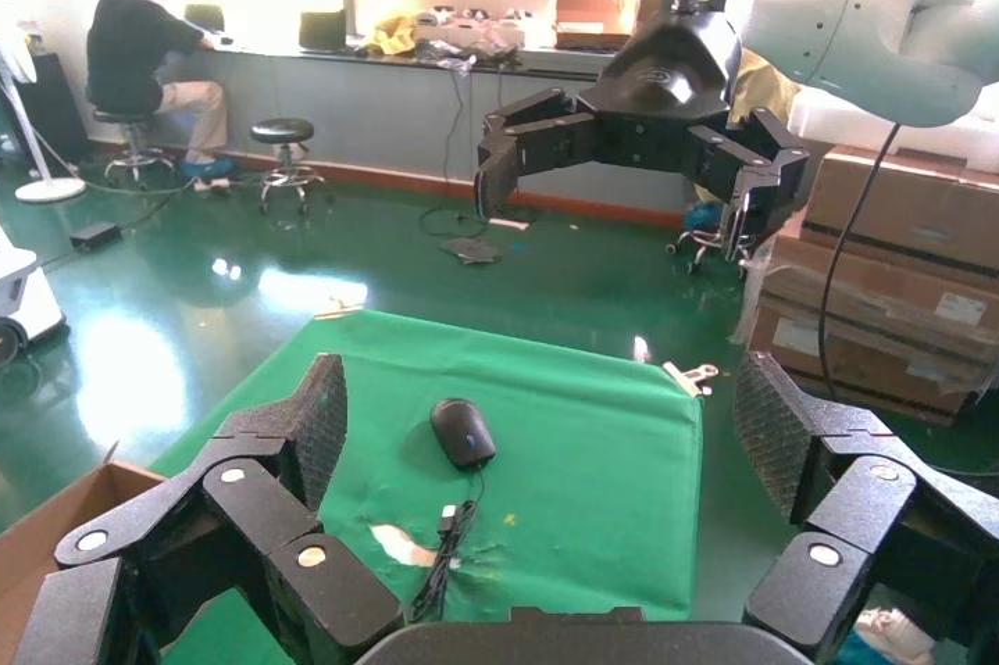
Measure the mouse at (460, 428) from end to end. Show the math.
Physical size ≈ 9.4 cm
Endpoints: (446, 399), (479, 468)
Apparent size = √((479 - 446)² + (468 - 399)²) = 76 px
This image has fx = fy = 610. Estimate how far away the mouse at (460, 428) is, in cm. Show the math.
Distance = focal length · physical size / apparent size = 610 · 9.4 / 76 = 75.4 cm
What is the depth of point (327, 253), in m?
2.863
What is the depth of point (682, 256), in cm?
301.0
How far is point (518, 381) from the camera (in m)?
0.832
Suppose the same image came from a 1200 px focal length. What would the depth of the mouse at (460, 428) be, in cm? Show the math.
Distance = focal length · physical size / apparent size = 1200 · 9.4 / 76 = 148.4 cm
